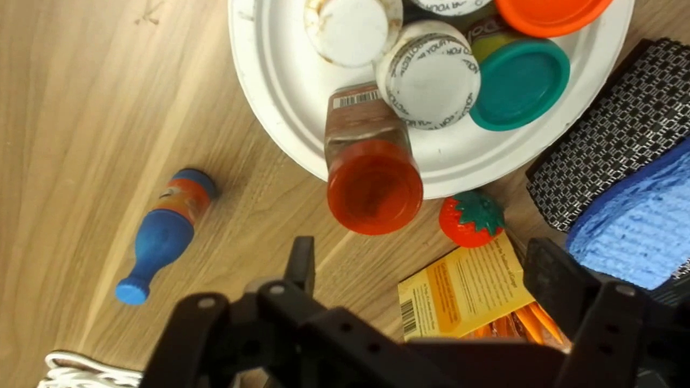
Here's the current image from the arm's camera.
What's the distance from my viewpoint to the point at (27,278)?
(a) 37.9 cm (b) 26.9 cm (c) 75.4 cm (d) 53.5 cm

(a) 37.9 cm

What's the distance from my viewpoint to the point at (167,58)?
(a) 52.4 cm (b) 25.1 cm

(b) 25.1 cm

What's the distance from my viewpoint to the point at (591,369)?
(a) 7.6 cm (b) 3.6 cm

(a) 7.6 cm

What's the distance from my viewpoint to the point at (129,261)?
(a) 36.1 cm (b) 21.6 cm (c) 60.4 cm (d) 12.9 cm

(a) 36.1 cm

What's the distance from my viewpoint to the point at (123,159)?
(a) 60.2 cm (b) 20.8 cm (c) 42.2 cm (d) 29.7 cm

(d) 29.7 cm

